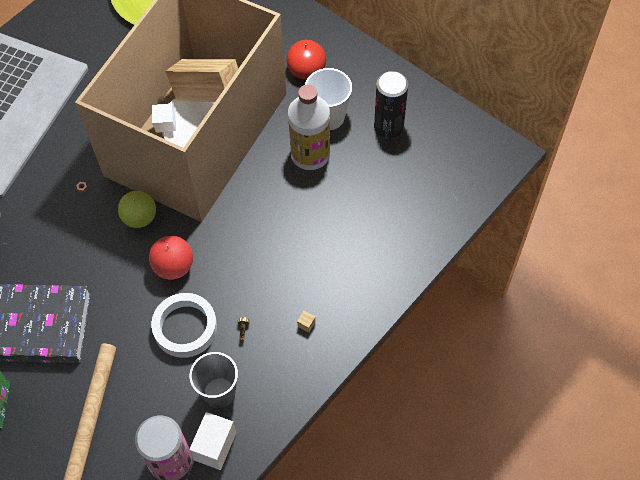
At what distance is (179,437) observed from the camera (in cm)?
141.8

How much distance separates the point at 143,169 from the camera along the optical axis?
165.2 centimetres

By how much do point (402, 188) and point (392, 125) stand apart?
0.111 metres

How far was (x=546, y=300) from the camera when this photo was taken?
2.299 m

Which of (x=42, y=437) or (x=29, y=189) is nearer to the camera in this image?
(x=42, y=437)

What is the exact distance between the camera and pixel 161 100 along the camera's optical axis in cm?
183.2

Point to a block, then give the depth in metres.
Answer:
(200, 78), 1.717 metres

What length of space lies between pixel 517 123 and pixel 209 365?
0.690 m

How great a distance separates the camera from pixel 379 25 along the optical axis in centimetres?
185.0

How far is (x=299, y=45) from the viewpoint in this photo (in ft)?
5.935

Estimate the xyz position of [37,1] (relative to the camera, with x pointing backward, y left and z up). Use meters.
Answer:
(-1.949, 0.546, 0.461)

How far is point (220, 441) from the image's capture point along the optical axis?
1.480 m

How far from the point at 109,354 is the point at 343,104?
573 millimetres

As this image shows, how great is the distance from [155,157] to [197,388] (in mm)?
369

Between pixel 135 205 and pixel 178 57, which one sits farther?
pixel 178 57

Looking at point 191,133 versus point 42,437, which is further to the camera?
point 191,133

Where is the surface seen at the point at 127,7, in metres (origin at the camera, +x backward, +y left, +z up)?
(-1.923, 0.367, 0.443)

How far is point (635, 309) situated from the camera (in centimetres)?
228.6
